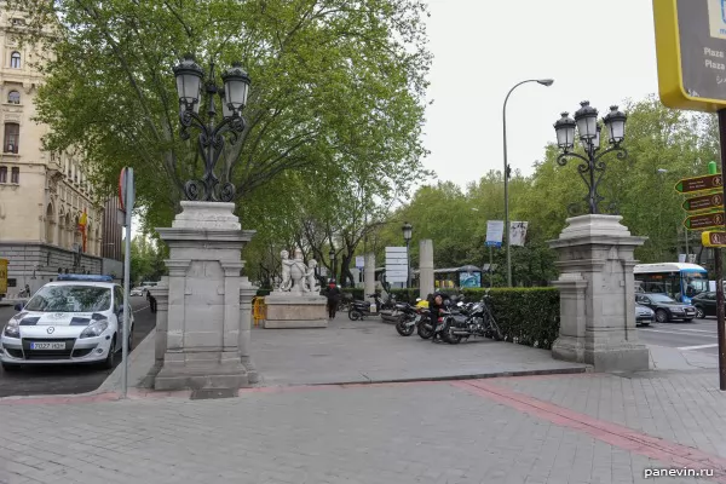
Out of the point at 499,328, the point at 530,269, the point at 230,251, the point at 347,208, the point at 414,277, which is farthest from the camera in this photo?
the point at 414,277

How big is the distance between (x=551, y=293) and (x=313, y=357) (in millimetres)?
5204

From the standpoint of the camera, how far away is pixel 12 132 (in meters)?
47.5

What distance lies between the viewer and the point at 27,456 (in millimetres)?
4680

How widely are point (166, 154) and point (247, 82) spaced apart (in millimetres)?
11267

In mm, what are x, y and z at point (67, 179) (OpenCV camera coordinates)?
(-31167, -6565, 55281)

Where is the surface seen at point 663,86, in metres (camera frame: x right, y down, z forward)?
(2.13, -1.10, 3.72)

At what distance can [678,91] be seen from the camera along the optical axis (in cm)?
366

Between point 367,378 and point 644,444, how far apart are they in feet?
14.1

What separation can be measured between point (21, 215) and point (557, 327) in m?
48.9

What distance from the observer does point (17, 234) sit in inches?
1799

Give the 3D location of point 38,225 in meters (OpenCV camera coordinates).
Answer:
(-28.75, -1.45, 46.44)

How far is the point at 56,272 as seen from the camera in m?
48.5

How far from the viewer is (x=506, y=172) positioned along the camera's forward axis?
20.3m

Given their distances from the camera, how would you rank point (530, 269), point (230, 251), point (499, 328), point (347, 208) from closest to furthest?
point (230, 251) → point (499, 328) → point (347, 208) → point (530, 269)

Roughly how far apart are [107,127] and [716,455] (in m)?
20.1

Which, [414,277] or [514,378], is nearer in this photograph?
[514,378]

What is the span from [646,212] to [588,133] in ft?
110

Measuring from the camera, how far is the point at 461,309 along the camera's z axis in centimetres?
1392

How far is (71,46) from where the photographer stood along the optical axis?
1698 centimetres

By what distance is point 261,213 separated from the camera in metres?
26.9

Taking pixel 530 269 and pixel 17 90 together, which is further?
pixel 17 90

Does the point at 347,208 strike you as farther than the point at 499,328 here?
Yes
